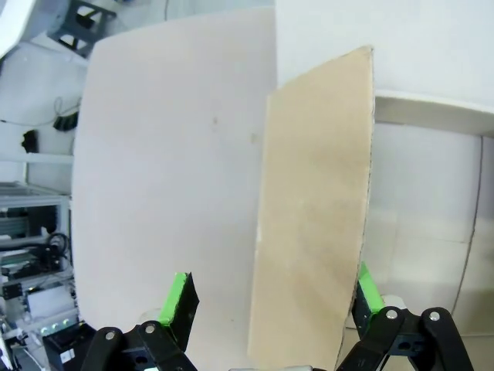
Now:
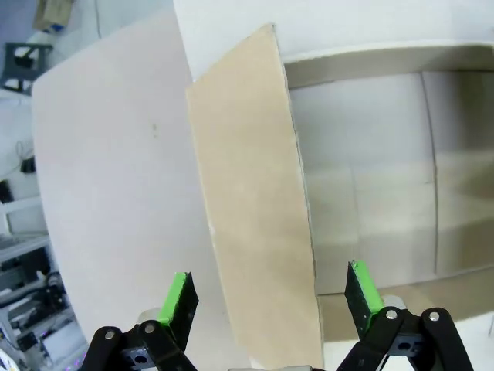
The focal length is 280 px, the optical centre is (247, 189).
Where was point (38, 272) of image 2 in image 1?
[42, 228]
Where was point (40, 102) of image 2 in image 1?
[97, 64]
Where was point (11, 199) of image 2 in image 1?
[37, 150]
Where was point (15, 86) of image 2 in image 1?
[70, 42]
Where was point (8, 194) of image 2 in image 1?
[34, 144]
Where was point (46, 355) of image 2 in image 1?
[27, 309]
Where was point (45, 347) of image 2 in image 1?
[29, 302]
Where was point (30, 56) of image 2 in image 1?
[92, 17]
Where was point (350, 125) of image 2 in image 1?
[407, 170]
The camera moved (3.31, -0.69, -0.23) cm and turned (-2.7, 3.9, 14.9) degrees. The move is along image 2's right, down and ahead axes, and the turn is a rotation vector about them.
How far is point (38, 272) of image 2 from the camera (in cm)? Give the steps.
In image 1: (42, 228)
Lens distortion: too large to triangulate
Estimated depth ~ 147.1 cm
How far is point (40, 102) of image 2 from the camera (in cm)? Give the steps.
In image 1: (97, 64)
Lens distortion: too large to triangulate
Estimated depth ~ 43.4 cm
